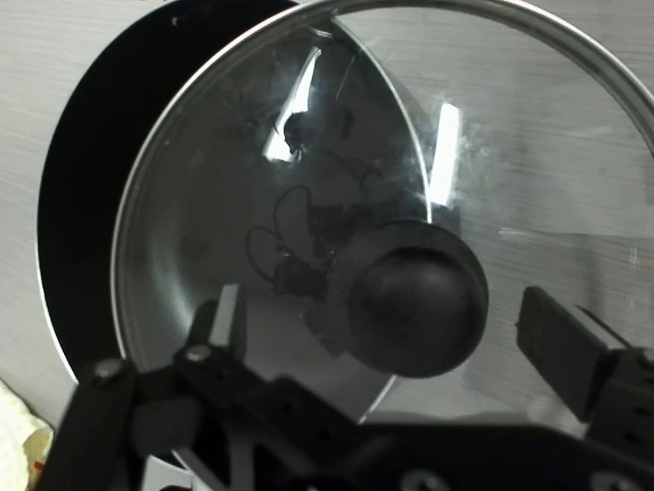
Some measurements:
The picture puts point [143, 277] at a depth of 22.2 cm.
From the viewpoint, point [437, 25] is farther than point [360, 73] by approximately 9.8 cm.
Along the optical axis, point [400, 402] is offset behind point [324, 217] by 11.0 cm.
